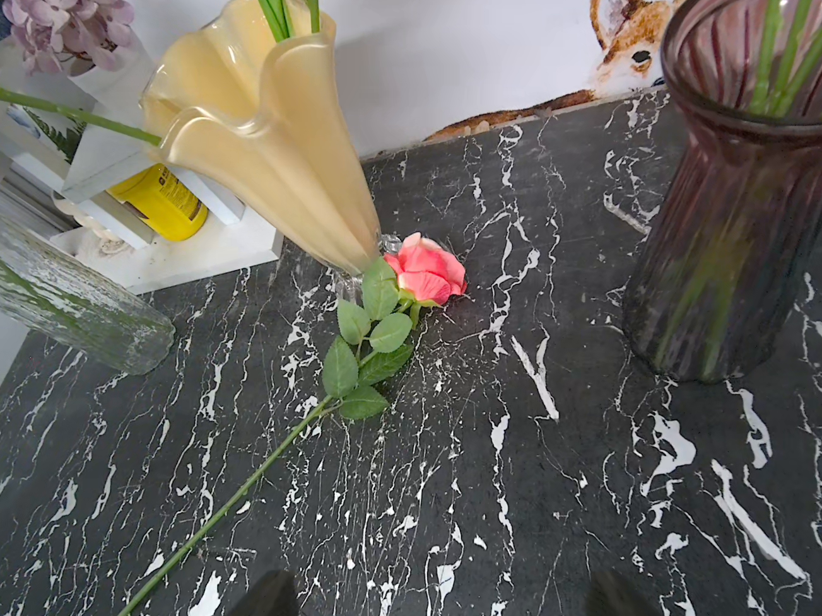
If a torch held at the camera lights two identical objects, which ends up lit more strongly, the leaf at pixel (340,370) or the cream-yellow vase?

the cream-yellow vase

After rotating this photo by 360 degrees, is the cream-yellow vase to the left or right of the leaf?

left

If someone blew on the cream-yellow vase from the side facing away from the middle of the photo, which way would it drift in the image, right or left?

right

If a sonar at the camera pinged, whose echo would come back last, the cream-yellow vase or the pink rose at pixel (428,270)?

the pink rose

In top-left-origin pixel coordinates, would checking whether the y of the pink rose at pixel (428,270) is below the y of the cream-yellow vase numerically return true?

no

